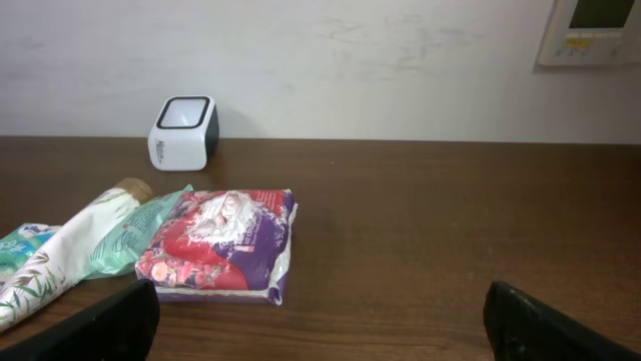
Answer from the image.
To reach the mint-green packet @ 121,247, the hand has to go left.
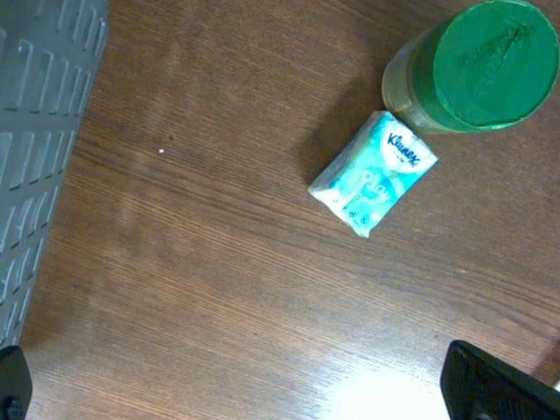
To reach the mint-green packet, the hand has to go right.
